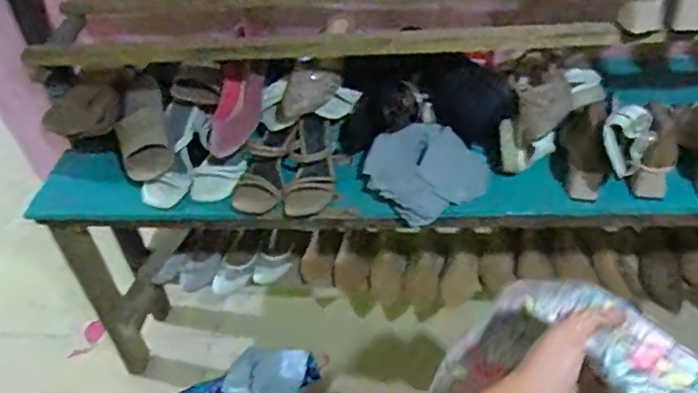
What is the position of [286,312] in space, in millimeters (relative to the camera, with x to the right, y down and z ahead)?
(-167, 309, 1568)

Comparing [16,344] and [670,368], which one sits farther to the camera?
[16,344]

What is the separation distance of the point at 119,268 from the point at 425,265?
68.3cm

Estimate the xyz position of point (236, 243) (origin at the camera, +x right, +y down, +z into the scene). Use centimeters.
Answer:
(-26.0, 10.9, 137.0)

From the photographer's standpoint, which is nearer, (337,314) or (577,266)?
(577,266)

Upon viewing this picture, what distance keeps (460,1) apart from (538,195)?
1.281ft

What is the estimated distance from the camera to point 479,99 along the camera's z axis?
40.68 inches

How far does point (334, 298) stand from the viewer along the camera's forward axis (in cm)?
154.9

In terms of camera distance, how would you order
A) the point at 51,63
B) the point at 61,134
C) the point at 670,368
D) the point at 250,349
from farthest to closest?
the point at 250,349 → the point at 61,134 → the point at 51,63 → the point at 670,368

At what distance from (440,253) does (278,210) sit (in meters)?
0.515

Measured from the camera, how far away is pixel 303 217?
101.7cm

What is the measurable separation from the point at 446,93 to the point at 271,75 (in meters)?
0.308

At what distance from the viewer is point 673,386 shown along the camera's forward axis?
36.2cm

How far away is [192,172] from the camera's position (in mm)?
1058

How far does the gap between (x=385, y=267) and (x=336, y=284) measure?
0.127 m

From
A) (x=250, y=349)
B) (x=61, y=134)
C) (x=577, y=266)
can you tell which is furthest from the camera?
(x=250, y=349)

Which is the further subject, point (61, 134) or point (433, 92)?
point (61, 134)

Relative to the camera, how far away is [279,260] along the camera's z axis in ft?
4.531

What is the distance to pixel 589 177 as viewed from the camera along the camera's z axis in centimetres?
94.1

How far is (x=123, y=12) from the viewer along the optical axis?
3.541 ft

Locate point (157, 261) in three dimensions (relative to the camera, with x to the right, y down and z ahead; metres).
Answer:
(-0.401, 0.136, 1.238)

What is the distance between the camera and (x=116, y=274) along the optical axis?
123.8 centimetres

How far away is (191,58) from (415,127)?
16.98 inches
